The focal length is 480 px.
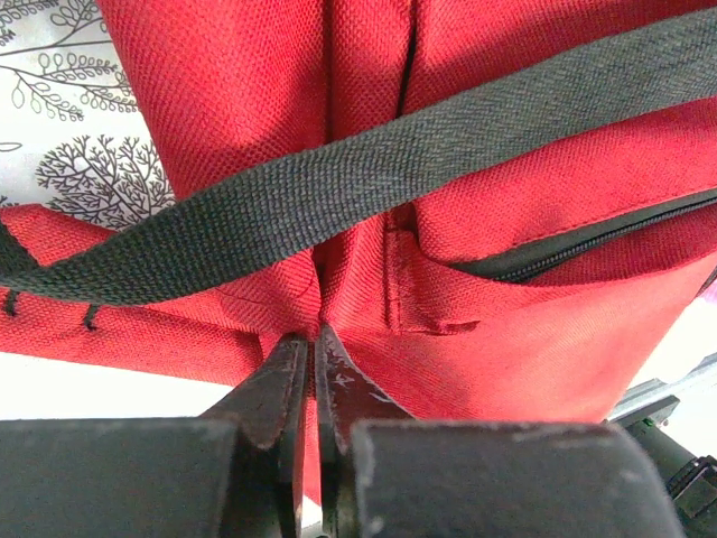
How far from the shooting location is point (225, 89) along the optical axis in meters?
0.095

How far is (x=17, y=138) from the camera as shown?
0.117m

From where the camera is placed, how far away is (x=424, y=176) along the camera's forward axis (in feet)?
0.375

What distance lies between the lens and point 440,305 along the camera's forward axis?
0.141 m

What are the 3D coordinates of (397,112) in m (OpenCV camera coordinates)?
(0.009, -0.039, 0.122)

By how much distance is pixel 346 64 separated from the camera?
0.111 metres

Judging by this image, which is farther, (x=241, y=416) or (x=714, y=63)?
(x=714, y=63)

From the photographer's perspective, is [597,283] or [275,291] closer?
[275,291]

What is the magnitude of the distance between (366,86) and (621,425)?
22.62 inches

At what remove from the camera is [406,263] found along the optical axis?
140 millimetres

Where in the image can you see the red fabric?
[514,336]

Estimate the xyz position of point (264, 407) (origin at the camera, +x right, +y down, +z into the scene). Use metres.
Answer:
(-0.016, 0.024, 0.081)

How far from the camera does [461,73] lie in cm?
11.9

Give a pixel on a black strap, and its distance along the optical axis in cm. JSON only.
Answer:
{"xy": [312, 213], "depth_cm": 10.5}

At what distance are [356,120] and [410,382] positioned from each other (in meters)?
0.107

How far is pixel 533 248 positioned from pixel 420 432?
116mm

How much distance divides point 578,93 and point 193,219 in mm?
98

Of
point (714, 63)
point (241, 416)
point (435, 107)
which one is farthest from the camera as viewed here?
point (714, 63)

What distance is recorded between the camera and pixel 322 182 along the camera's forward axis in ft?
0.341
